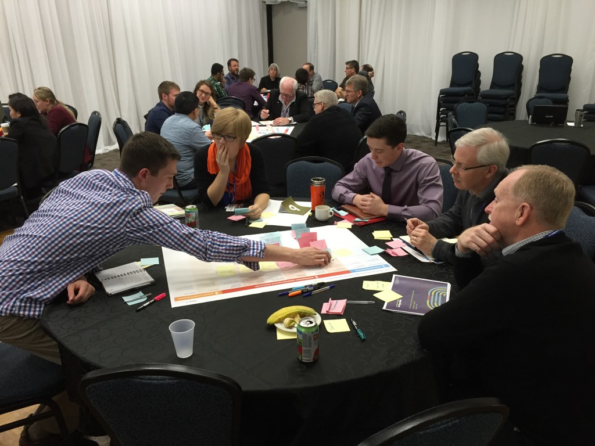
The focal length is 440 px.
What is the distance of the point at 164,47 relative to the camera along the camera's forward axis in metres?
8.50

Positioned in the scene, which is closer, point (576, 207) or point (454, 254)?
point (454, 254)

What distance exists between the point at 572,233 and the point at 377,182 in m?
1.14

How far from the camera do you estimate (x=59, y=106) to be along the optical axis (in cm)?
532

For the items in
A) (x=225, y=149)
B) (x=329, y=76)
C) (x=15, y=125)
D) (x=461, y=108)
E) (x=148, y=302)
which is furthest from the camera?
(x=329, y=76)

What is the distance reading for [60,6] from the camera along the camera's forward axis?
7156 mm

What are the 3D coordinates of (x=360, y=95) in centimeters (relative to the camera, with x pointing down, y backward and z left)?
(-166, -570, -82)

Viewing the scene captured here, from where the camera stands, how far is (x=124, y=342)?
1.46m

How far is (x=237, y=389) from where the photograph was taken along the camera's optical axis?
1.15 m

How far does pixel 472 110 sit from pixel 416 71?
3175mm

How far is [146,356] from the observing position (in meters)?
1.40

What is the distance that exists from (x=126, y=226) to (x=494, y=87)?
24.9 feet

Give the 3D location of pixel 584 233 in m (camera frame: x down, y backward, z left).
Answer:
(0.05, -2.05, -1.35)

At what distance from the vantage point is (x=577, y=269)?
1.28 m

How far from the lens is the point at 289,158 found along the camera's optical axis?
4082mm

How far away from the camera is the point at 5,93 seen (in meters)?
6.91

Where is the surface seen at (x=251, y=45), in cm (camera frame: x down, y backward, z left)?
(-424, -1039, 108)

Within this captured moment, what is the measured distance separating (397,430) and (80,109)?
27.1ft

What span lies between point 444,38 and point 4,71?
755 centimetres

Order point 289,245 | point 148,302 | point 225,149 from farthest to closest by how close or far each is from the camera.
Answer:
point 225,149 → point 289,245 → point 148,302

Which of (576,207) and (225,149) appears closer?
(576,207)

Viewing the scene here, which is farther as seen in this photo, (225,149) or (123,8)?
(123,8)

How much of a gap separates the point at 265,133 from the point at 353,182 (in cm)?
245
